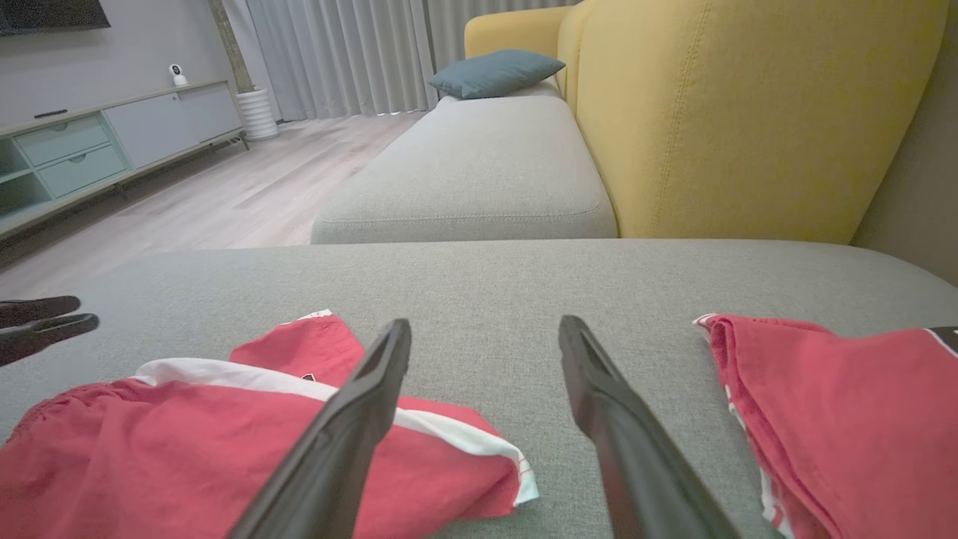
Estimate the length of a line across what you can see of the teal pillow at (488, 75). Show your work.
Actual span ≈ 52.2 cm
Opposite edges: (438, 89), (554, 59)
Apparent span = √((554 − 438)² + (89 − 59)²) = 120 px
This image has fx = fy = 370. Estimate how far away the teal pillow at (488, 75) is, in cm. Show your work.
Depth = focal length × actual span ÷ apparent span = 370 × 52.2 ÷ 120 = 160.9 cm
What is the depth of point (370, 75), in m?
3.41
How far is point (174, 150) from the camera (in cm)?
221.6
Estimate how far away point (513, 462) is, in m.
0.19
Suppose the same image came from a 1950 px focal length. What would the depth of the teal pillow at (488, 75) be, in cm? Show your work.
Depth = focal length × actual span ÷ apparent span = 1950 × 52.2 ÷ 120 = 848.2 cm
